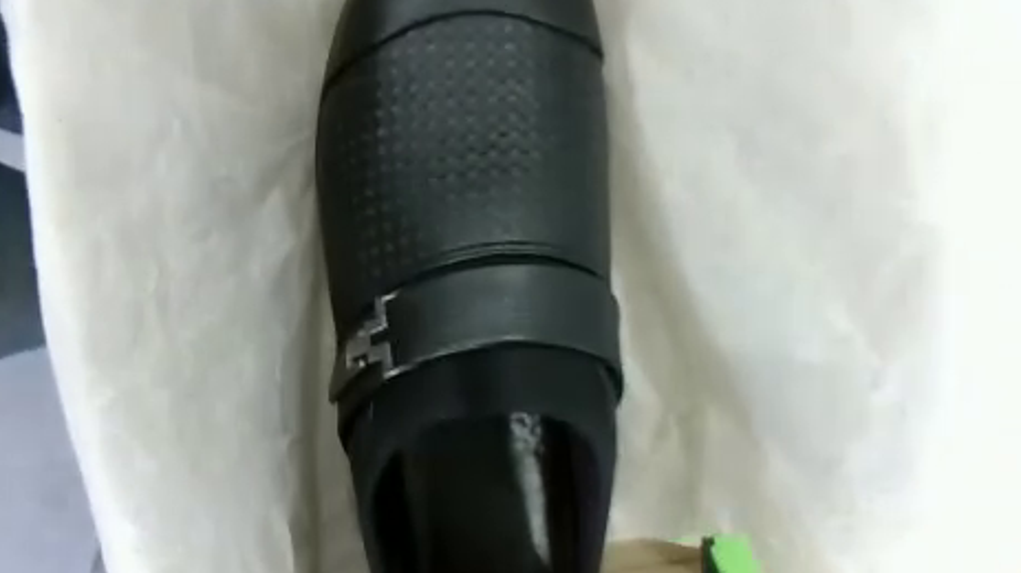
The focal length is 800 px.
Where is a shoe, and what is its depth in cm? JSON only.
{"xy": [461, 115], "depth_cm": 20.0}
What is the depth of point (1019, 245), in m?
0.291
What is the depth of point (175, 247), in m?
0.180
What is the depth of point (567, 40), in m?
0.211
